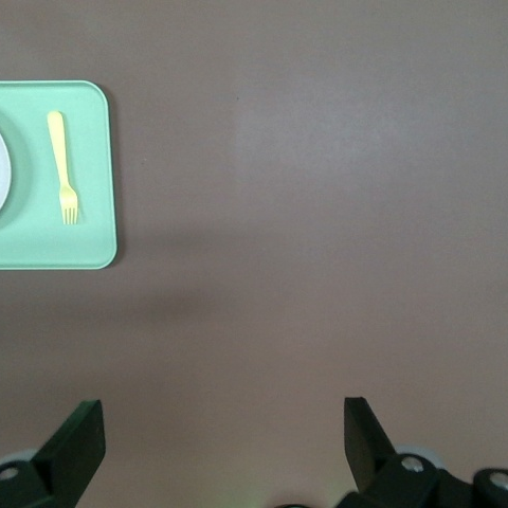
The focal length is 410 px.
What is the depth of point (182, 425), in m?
0.660
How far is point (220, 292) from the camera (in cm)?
61.8
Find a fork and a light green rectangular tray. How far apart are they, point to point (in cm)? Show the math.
Fork: pixel (54, 119), depth ≈ 57.1 cm
Light green rectangular tray: pixel (26, 237), depth ≈ 60.5 cm
Difference in the image plane ≈ 17.5 cm
Depth difference = 60.5 - 57.1 = 3.4 cm
Total distance = √(difference in the image plane² + depth difference²) = √(17.5² + 3.4²) = 17.8 cm
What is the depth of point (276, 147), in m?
0.579
